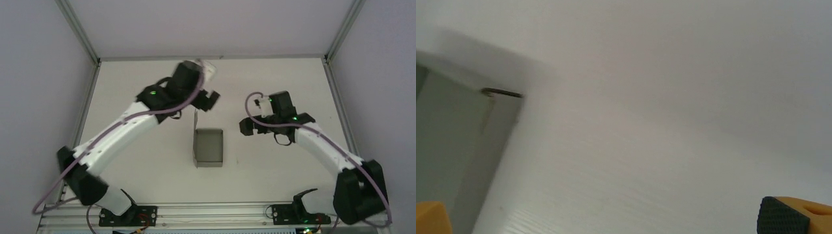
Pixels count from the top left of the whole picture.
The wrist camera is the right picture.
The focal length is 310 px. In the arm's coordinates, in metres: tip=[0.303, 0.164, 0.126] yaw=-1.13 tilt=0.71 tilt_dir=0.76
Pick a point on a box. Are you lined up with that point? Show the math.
Box: at (426, 139)
Going straight down, the gripper lands at: (656, 190)
Gap right in the picture: about -0.183 m
Gap up in the picture: about 0.038 m
Picture right, in the arm's axes = (cos(yaw), sin(yaw)) = (cos(-1.13), sin(-1.13)) = (0.427, -0.904)
Picture up, in the arm's axes = (-sin(yaw), cos(yaw)) = (0.904, 0.427)
Move = gap right * picture right + gap up * picture up = -0.183 * (0.427, -0.904) + 0.038 * (0.904, 0.427) = (-0.044, 0.182) m
Target = tip + move = (0.303, 0.164) + (-0.044, 0.182) = (0.259, 0.346) m
Length of the move = sqrt((-0.044)^2 + 0.182^2) = 0.187 m
Lined up (within 0.02 m)? 0.187 >= 0.02, so no
